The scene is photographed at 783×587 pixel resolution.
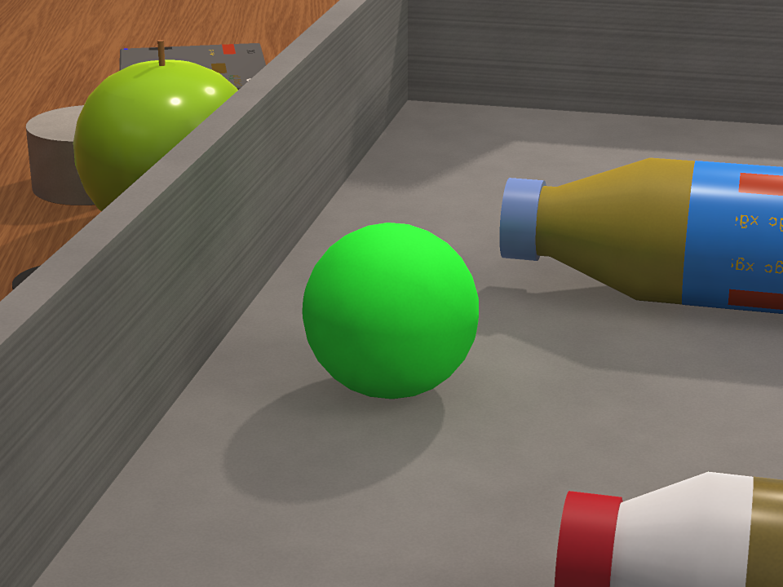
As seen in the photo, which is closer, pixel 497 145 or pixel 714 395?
pixel 714 395

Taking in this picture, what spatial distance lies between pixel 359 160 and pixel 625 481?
29.7cm

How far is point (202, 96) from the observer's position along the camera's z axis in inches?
24.44

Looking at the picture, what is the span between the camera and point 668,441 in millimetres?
488

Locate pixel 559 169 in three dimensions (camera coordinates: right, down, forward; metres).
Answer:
(0.076, -0.056, 0.717)

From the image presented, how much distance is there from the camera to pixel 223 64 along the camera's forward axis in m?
0.803

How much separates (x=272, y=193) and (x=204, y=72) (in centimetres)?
6.9

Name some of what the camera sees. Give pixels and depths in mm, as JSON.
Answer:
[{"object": "ball", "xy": [391, 311], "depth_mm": 481}]

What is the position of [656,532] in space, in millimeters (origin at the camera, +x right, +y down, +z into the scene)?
(62, 56, 369)

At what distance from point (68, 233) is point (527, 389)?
0.231 m

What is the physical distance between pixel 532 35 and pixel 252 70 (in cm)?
14.1

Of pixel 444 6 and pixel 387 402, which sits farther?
pixel 444 6

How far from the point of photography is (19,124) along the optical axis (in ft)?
2.593

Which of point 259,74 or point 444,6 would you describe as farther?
point 444,6

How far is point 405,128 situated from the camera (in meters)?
0.773

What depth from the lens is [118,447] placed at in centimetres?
46.8

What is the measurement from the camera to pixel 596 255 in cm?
56.6

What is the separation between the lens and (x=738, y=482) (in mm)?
375
